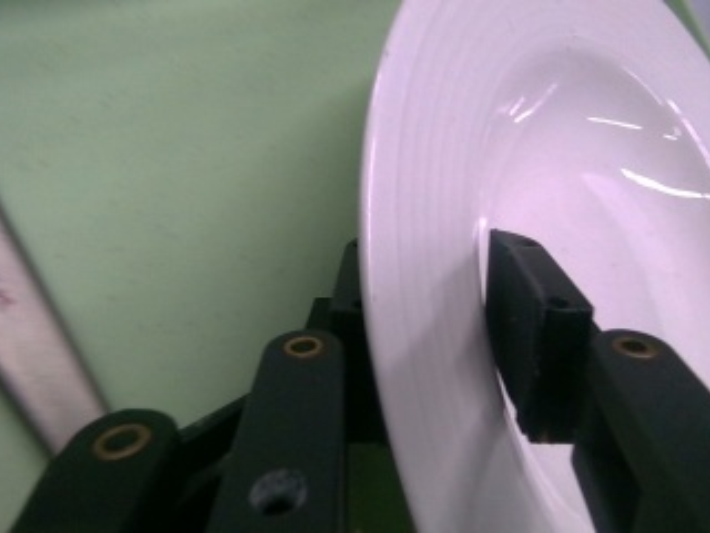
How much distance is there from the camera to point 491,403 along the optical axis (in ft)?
0.26

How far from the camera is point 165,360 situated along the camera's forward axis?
0.290 feet

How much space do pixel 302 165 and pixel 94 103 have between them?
42 millimetres

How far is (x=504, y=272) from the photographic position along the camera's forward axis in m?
0.08

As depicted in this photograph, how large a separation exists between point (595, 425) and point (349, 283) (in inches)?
1.74

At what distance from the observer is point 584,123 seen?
0.478 ft

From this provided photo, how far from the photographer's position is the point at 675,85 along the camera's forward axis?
0.535 ft

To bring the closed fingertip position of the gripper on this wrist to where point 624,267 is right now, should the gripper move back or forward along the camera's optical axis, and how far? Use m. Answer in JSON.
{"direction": "forward", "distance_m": 0.046}

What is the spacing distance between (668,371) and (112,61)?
11.1cm

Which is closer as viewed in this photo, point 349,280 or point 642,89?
point 349,280

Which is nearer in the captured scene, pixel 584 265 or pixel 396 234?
pixel 396 234

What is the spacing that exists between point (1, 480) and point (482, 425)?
0.07 metres

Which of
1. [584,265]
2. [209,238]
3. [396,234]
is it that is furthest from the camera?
[584,265]

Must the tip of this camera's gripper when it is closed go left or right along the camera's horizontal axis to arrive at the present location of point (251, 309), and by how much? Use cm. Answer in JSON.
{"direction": "left", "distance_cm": 3.9}

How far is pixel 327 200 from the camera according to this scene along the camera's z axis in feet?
0.37

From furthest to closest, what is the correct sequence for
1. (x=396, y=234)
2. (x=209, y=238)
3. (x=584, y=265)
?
(x=584, y=265)
(x=209, y=238)
(x=396, y=234)

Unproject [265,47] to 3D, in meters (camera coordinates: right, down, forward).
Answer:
(-0.021, -0.052, 0.115)

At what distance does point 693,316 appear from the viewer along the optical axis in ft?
0.54

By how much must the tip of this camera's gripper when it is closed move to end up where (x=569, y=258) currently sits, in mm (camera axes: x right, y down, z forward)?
(45, -4, 27)

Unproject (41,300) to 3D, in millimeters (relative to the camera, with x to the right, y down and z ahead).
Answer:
(-51, 6, 82)

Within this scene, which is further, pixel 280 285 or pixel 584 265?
pixel 584 265

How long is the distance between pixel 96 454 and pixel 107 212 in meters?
0.05

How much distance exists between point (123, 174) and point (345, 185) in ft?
0.15

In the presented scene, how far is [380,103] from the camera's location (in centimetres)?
7.7

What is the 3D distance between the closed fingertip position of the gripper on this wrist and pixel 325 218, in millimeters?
28

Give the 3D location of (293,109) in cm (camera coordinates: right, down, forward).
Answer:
(-1.4, -3.7, 11.5)

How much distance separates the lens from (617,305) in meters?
0.15
